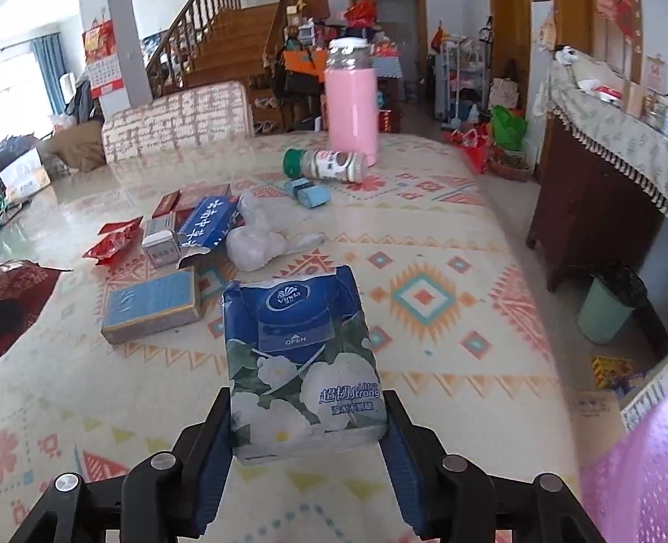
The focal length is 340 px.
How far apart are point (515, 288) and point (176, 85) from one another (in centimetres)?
409.1

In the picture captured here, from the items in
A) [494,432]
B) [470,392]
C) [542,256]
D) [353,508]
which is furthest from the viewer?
[542,256]

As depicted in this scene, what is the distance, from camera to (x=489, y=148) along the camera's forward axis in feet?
7.87

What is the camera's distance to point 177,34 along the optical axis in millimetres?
2832

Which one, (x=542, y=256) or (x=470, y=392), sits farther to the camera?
(x=542, y=256)

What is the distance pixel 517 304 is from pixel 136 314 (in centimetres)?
30.3

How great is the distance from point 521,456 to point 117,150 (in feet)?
3.08

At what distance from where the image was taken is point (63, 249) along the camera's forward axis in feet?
1.21

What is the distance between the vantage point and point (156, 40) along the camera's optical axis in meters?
4.26

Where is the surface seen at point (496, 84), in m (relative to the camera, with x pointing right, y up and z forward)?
(1.703, 1.969, 2.826)

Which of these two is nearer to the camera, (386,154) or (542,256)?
(386,154)

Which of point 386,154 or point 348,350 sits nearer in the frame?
point 348,350

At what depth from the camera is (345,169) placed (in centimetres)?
40.1

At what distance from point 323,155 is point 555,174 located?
4.411 feet

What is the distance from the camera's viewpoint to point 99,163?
70.4 cm

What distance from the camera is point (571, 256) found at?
1217mm

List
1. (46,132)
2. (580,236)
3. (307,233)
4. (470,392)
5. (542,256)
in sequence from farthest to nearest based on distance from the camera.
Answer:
(46,132), (542,256), (580,236), (307,233), (470,392)

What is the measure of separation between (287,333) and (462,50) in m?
3.98

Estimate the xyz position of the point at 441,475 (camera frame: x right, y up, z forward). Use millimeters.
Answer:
(27, -49, 69)

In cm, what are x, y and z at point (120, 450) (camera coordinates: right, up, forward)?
(-13.3, -10.9, 15.9)

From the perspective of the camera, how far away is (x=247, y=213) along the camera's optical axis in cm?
30.6

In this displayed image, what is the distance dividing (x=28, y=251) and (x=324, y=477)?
0.56 meters

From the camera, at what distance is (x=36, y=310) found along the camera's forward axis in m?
0.14
